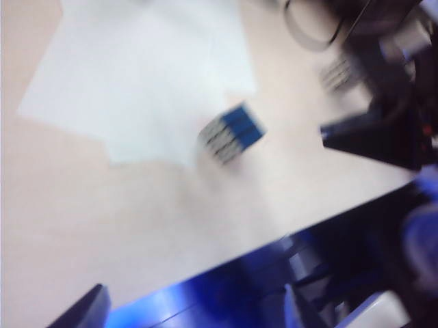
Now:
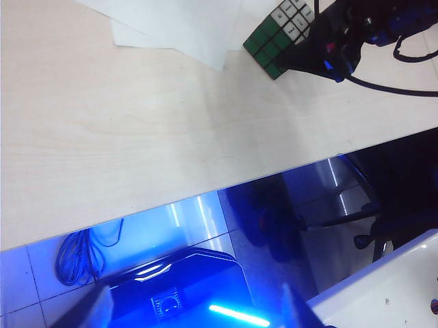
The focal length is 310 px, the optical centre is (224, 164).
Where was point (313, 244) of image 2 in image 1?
[270, 315]
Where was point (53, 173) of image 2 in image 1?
[21, 286]
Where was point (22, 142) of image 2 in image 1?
out of view
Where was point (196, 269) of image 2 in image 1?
out of view
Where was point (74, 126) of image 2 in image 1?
[44, 236]
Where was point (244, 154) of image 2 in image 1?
[204, 246]
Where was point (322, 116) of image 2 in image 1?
[268, 203]
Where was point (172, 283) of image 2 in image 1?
out of view
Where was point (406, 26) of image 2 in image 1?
moved
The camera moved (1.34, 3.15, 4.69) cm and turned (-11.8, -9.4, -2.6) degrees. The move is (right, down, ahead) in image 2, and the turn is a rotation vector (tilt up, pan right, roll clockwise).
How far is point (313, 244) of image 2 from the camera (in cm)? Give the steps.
In image 1: (270, 315)
Lens distortion: small
Corrected for the turn = (270, 315) rotated by (11.8, 9.4, 2.6) degrees = (313, 249)
Parallax in y = 249 - 244 = 5 px, too small to triangulate
Depth by eye ~ 121.3 cm
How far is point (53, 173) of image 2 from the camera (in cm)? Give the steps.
In image 1: (21, 286)
Lens distortion: small
Corrected for the turn = (21, 286) rotated by (11.8, 9.4, 2.6) degrees = (92, 203)
Parallax in x = 92 - 53 = 39 px
Pixels from centre = 92 - 224 = -132 px
Depth = (focal length * move right - pixels from centre * move ahead) / parallax = (310 * 1.34 - (-132) * 4.69) / 39 = (415.4 - (-619.08)) / 39 = 1034.48 / 39 = 26.5 cm
